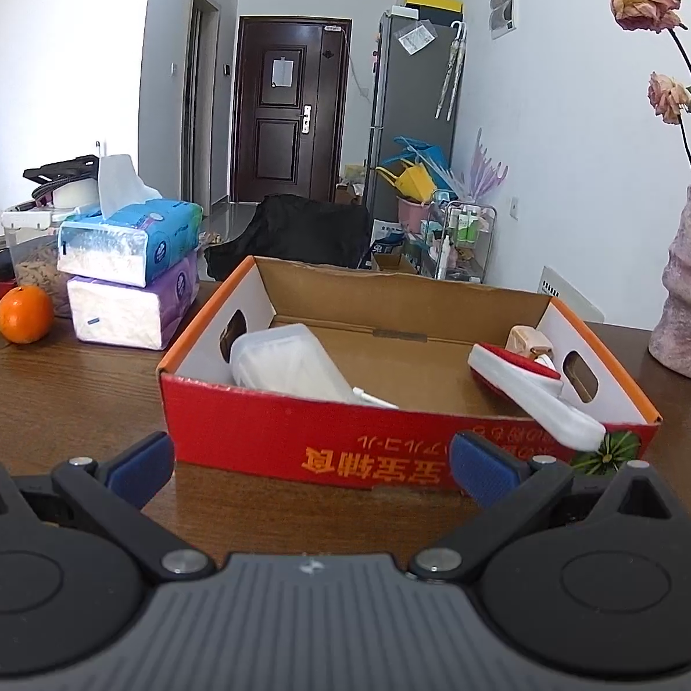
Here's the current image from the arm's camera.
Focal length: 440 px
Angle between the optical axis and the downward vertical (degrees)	61°
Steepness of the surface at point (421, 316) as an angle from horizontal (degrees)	90°
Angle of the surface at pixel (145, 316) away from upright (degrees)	1°
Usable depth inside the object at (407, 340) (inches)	2.7 in
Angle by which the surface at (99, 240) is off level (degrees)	85°
